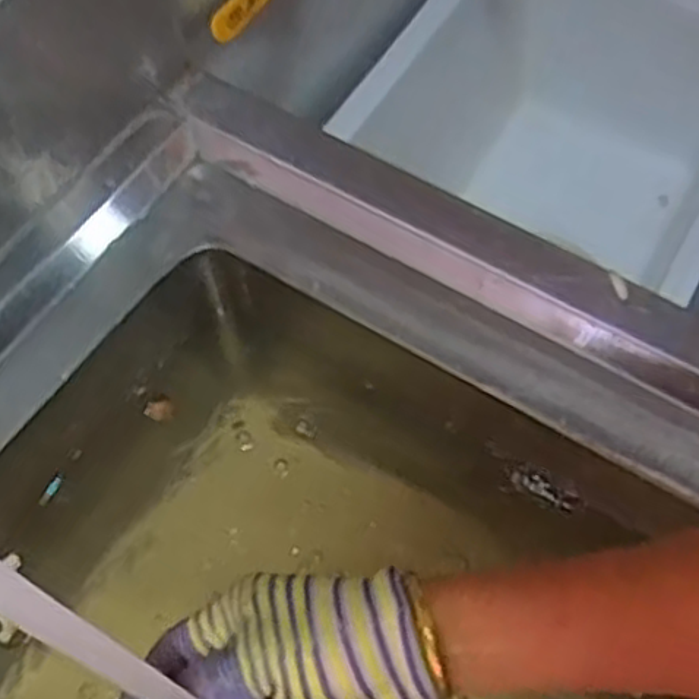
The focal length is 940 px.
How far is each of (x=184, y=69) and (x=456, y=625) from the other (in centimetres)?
43.2

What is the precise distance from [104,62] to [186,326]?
0.559ft

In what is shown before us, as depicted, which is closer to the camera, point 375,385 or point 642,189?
point 375,385

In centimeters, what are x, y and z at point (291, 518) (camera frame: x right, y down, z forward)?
(-3.5, 10.5, 58.9)

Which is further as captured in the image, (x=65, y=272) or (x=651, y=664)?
(x=65, y=272)

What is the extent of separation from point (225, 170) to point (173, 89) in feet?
0.23

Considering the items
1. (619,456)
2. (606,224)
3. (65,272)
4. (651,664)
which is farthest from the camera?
(606,224)

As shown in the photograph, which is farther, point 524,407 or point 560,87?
point 560,87

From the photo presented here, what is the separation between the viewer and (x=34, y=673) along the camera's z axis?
540 mm

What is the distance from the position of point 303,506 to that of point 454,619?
9.07 inches

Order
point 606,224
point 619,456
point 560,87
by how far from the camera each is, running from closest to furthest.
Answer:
point 619,456
point 560,87
point 606,224

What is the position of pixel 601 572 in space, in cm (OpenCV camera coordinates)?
(9.9, 8.8, 36.3)

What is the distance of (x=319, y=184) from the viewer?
60.1 centimetres

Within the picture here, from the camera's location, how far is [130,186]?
61.6cm

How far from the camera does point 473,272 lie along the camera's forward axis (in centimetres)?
56.3

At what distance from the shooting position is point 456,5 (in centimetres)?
115.1

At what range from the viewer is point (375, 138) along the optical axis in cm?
133.5

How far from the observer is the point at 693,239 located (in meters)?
1.34

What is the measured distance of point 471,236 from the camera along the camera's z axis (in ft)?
1.86

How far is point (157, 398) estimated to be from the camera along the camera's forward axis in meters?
0.63

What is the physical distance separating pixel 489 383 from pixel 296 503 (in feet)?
0.48

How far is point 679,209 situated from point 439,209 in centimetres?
82.8

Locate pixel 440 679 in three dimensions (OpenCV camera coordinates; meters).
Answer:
(0.037, 0.134, 0.379)
